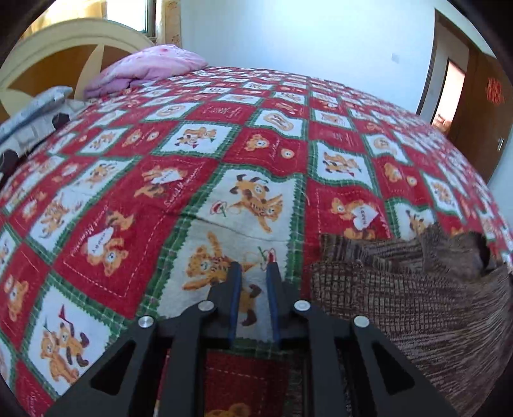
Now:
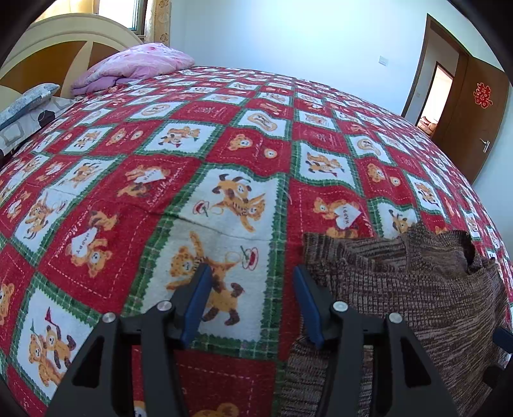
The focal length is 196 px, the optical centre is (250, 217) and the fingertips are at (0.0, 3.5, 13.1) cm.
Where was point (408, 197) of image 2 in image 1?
[425, 197]
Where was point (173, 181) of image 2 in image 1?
[191, 181]
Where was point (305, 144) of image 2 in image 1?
[322, 144]
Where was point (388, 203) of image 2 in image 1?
[405, 203]
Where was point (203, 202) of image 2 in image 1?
[220, 202]
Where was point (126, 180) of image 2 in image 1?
[143, 181]
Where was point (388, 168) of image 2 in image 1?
[404, 168]
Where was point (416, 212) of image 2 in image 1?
[433, 212]
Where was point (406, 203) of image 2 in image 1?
[423, 203]
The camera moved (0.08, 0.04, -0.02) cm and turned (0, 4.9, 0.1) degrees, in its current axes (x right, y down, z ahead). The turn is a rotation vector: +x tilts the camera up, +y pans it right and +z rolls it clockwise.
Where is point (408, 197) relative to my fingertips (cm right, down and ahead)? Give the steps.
Same point in image 1: (425, 197)
Lens distortion: too large to triangulate
Depth ≈ 18.4 cm
Right of the camera ≈ 19.6 cm
Down from the camera ≈ -2.4 cm
Offset = (right, down, depth) - fingertips = (19.6, -2.4, 18.4) - (0.0, 3.5, 13.1) = (19.6, -5.9, 5.3) cm
Between the fingers? no
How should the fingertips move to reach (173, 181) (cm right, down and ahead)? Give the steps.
Same point in image 1: (191, 181)
Lens distortion: small
With the camera's turn undone = (191, 181) rotated by (0, -4.9, -0.1) degrees = (172, 180)
Disparity in x = 172 - 173 = -1 px, too small to triangulate
Depth ≈ 15.2 cm
Right of the camera ≈ -6.4 cm
Down from the camera ≈ -3.0 cm
Offset = (right, down, depth) - fingertips = (-6.4, -3.0, 15.2) - (0.0, 3.5, 13.1) = (-6.4, -6.5, 2.1) cm
Between the fingers? no
